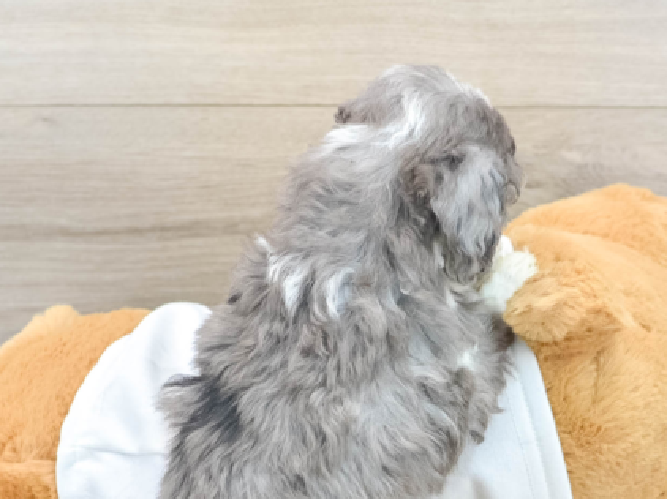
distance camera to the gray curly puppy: 67.2 centimetres
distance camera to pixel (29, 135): 90.3 centimetres
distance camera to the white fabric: 76.5 centimetres
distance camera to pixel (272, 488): 67.2 centimetres
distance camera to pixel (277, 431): 67.1 centimetres
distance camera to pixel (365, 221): 67.0 centimetres
